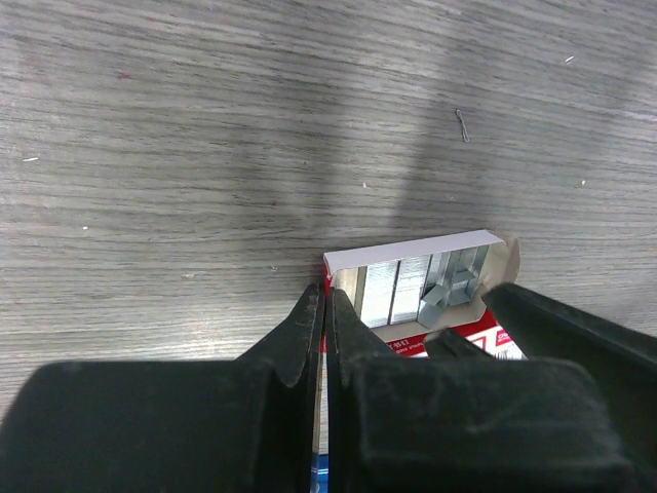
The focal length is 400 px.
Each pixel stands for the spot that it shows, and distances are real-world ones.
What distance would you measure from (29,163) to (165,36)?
0.05 m

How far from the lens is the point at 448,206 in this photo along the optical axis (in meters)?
0.15

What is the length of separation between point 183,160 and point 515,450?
0.10 metres

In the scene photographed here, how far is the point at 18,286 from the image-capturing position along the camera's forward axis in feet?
0.38

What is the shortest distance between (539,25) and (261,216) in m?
0.10

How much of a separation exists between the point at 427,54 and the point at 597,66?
6.5 cm

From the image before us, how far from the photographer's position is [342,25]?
0.341 feet

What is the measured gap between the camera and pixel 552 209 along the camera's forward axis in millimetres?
165

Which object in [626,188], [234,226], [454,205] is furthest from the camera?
[626,188]

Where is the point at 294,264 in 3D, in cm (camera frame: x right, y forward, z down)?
(-1.2, 14.2, 0.6)

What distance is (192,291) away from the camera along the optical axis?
136 millimetres

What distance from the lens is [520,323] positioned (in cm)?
12.9

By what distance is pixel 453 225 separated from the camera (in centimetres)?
15.4

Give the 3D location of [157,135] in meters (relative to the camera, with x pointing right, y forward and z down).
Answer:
(-0.045, 0.105, -0.030)

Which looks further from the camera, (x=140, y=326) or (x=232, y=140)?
(x=140, y=326)

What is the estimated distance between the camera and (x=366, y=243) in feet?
0.48

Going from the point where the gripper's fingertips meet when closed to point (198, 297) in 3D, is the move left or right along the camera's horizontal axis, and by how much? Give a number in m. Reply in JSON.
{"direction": "left", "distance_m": 0.042}

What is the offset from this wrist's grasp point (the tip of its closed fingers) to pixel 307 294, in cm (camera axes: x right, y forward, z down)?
(-0.5, -1.5, -0.2)

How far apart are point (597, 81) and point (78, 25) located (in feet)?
0.51

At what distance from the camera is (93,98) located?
0.317 feet

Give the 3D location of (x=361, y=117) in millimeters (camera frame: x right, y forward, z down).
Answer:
(10, 119, -39)

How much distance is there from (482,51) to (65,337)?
0.522ft

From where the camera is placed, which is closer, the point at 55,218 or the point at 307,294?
the point at 55,218

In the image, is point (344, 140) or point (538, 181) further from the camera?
point (538, 181)

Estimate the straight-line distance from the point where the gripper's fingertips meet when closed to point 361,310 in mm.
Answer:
20

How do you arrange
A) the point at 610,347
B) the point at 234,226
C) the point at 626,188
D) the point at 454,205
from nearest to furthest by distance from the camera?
the point at 610,347
the point at 234,226
the point at 454,205
the point at 626,188

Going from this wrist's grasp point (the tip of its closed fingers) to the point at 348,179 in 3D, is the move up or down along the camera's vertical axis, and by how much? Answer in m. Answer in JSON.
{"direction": "up", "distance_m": 0.039}
